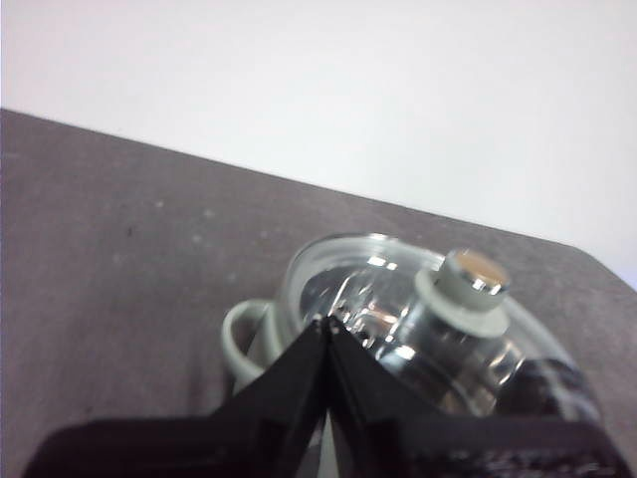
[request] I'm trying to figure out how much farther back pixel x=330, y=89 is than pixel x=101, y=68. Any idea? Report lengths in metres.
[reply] 0.109
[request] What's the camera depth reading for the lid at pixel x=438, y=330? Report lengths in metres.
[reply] 0.302
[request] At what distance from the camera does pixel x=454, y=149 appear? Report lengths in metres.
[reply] 0.905
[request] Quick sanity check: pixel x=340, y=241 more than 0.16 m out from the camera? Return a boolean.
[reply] True
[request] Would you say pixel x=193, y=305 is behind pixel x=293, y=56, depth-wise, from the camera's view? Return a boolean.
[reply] False
